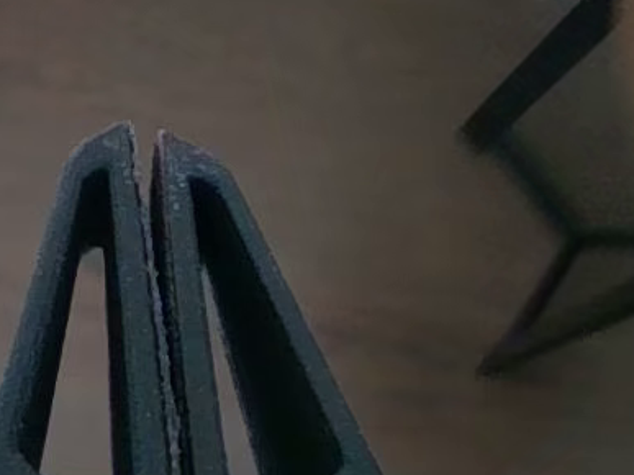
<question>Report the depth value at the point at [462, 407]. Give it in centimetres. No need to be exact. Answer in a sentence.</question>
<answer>The point at [462, 407] is at a depth of 108 cm.</answer>
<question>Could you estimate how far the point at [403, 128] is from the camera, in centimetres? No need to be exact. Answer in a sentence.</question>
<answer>Along the camera's viewing axis, the point at [403, 128] is 114 cm out.</answer>
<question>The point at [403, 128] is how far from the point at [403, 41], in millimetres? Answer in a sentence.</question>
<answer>Going straight from the point at [403, 41] to the point at [403, 128] covers 97 mm.</answer>
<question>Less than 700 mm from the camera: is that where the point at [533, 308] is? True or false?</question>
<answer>False</answer>
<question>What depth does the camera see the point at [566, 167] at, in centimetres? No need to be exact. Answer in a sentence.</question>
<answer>Relative to the camera, the point at [566, 167] sits at a depth of 116 cm.</answer>
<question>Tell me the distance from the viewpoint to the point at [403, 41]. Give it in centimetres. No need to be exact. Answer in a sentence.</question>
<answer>The estimated depth of the point at [403, 41] from the camera is 117 cm.</answer>
